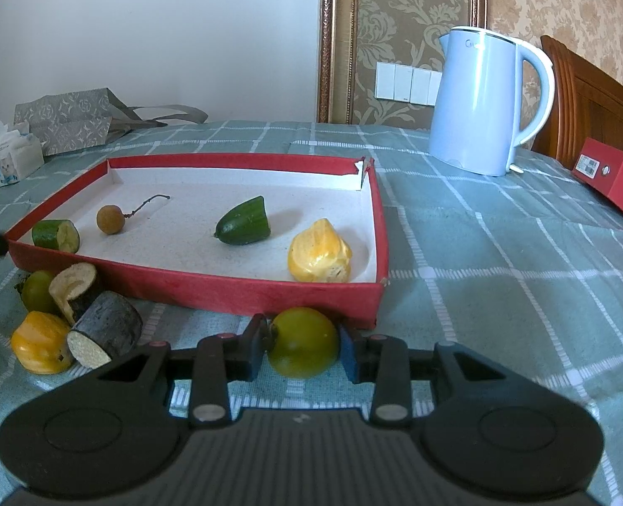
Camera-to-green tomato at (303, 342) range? roughly 12.2 centimeters
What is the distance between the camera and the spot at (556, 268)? roughly 23.2 centimeters
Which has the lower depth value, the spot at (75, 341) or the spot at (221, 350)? the spot at (221, 350)
